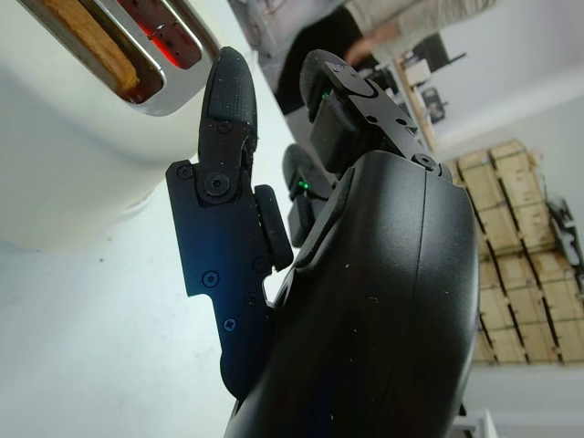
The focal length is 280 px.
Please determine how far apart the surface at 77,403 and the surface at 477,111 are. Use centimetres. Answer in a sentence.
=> The distance of the surface at 77,403 from the surface at 477,111 is about 456.3 cm.
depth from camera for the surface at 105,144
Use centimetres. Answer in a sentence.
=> The estimated depth of the surface at 105,144 from the camera is 10.4 cm.
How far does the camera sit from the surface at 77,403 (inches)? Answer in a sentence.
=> Looking through the camera, the surface at 77,403 is about 7.4 in away.
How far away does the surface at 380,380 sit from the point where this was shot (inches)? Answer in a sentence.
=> The estimated depth of the surface at 380,380 from the camera is 2.1 in.
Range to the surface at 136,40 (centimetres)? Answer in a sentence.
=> From the viewpoint of this photo, the surface at 136,40 is 12.6 cm away.
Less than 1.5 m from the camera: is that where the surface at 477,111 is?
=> No.
